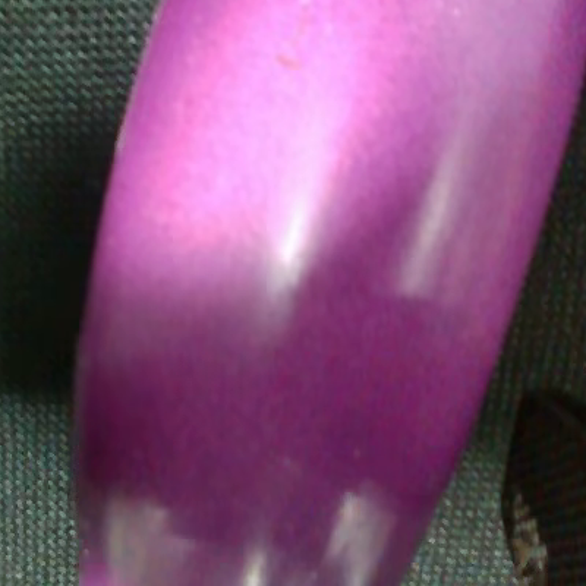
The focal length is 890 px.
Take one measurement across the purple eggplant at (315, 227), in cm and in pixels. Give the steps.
Actual size ≈ 4.6 cm
Edges: (110, 186), (525, 271)
Size in pixels = sqrt((525 - 110)^2 + (271 - 186)^2) = 424 px
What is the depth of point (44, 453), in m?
0.151
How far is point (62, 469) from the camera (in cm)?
15.2
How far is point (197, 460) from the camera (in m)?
0.096
